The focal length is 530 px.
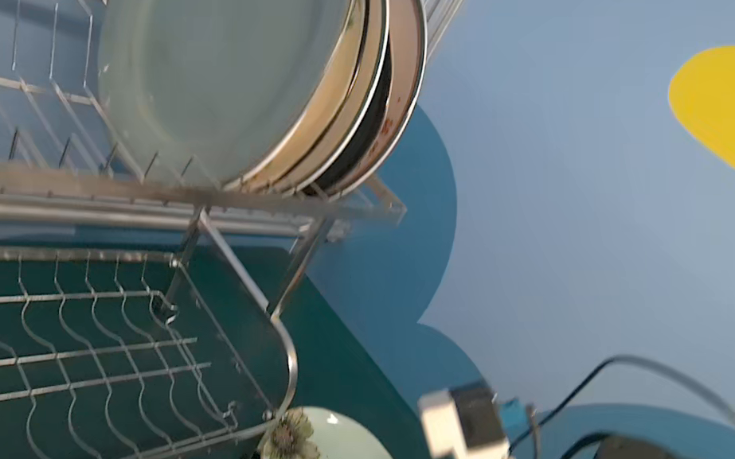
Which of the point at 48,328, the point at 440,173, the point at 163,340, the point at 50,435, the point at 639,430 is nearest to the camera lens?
the point at 50,435

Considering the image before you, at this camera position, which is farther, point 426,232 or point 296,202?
point 426,232

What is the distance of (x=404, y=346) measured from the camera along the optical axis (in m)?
0.89

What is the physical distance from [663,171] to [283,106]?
0.54m

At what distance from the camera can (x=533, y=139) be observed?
77.9cm

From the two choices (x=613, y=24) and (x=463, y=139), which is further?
(x=463, y=139)

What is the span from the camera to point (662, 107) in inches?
27.28

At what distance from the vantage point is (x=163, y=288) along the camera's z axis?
0.67 m

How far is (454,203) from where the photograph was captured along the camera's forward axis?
847 millimetres

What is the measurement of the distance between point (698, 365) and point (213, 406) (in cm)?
59.1

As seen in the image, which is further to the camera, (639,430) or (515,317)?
(515,317)

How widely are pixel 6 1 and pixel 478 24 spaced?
1.918 feet

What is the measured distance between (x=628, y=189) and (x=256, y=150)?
1.803ft

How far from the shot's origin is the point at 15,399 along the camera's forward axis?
0.46 meters

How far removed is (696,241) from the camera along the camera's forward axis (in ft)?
2.18

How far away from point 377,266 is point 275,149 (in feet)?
2.00

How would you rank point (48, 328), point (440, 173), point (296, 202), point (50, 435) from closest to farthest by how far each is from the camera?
point (296, 202), point (50, 435), point (48, 328), point (440, 173)

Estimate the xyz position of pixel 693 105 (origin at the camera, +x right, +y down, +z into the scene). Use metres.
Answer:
(0.384, -0.130, 0.674)

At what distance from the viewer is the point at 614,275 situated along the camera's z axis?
712 mm

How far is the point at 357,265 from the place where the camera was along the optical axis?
948mm

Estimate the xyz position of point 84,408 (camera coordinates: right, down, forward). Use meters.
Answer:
(-0.275, 0.163, 0.489)

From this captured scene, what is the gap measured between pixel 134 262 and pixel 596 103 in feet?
2.06

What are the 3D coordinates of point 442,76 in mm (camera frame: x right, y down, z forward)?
(112, -207, 864)
